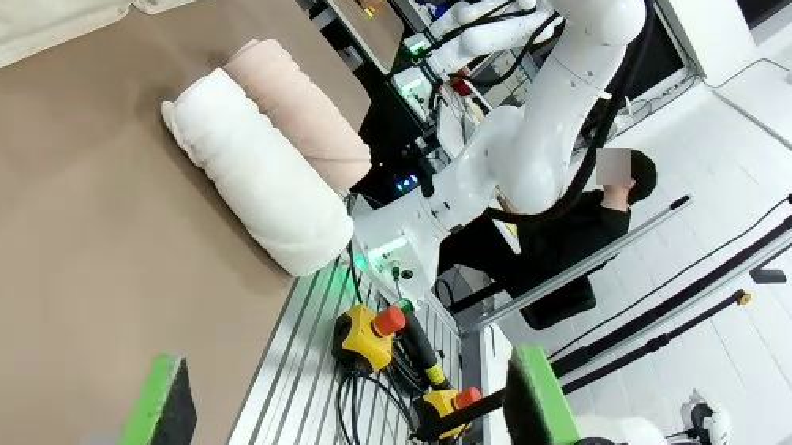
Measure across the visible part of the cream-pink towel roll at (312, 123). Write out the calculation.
Physical span ≈ 20.9 cm
Opposite edges: (244, 48), (362, 178)
Apparent span = √((362 - 244)² + (178 - 48)²) = 176 px
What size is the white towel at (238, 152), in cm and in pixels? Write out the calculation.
Physical span ≈ 20.2 cm
Opposite edges: (185, 92), (332, 258)
Apparent span = √((332 - 185)² + (258 - 92)²) = 222 px
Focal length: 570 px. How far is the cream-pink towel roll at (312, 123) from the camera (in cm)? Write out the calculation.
Depth = focal length · physical span / apparent span = 570 · 20.9 / 176 = 67.7 cm
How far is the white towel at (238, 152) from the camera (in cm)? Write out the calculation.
Depth = focal length · physical span / apparent span = 570 · 20.2 / 222 = 51.9 cm
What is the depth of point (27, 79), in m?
0.390
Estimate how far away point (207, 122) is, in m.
0.485
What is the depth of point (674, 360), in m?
2.608
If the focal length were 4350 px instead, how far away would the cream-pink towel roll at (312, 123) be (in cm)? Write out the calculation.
Depth = focal length · physical span / apparent span = 4350 · 20.9 / 176 = 516.6 cm
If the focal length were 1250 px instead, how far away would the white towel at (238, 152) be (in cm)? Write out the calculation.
Depth = focal length · physical span / apparent span = 1250 · 20.2 / 222 = 113.7 cm
